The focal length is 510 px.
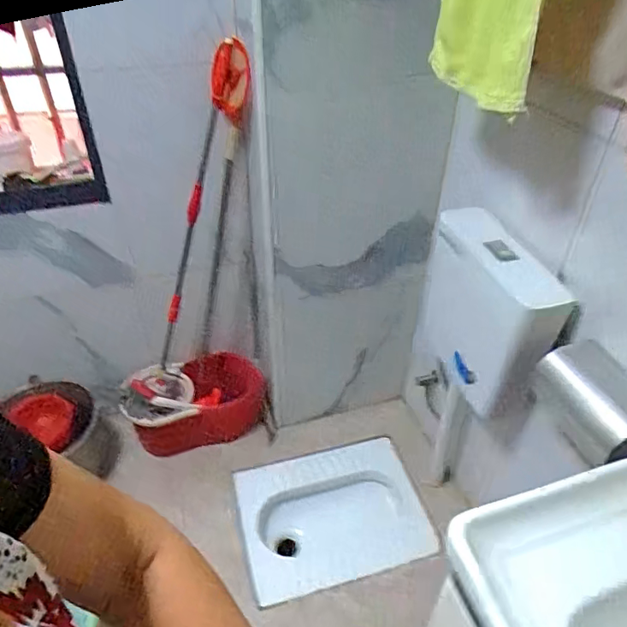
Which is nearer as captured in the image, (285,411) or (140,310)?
(140,310)

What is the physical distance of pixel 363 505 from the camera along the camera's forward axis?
5.826ft

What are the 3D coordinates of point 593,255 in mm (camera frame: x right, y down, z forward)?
(561, -117, 1025)

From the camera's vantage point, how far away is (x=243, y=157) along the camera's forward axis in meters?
1.306

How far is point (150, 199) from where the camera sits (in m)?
1.416

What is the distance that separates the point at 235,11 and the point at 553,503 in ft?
3.533

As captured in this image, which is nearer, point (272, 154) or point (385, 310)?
point (272, 154)

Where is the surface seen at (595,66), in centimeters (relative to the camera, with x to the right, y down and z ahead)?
(54.2, -47.5, 98.3)

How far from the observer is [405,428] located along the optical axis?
1836mm

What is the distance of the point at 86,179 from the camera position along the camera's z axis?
53.57 inches

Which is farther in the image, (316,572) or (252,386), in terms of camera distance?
(252,386)

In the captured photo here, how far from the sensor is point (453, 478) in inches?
69.43

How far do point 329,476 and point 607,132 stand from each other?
1337 mm

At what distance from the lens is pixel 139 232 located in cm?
145.0

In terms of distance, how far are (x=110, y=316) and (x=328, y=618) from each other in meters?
1.051

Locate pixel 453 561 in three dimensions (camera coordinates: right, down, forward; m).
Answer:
(0.189, 0.334, 0.689)

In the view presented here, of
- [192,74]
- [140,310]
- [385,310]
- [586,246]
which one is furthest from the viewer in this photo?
[385,310]

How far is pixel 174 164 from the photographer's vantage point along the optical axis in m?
1.386

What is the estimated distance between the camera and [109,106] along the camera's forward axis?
4.341 feet

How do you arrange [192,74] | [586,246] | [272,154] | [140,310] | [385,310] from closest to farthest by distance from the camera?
[586,246]
[192,74]
[272,154]
[140,310]
[385,310]

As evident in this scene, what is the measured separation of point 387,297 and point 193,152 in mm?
739

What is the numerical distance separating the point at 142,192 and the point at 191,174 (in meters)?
0.147

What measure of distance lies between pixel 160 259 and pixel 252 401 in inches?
23.30
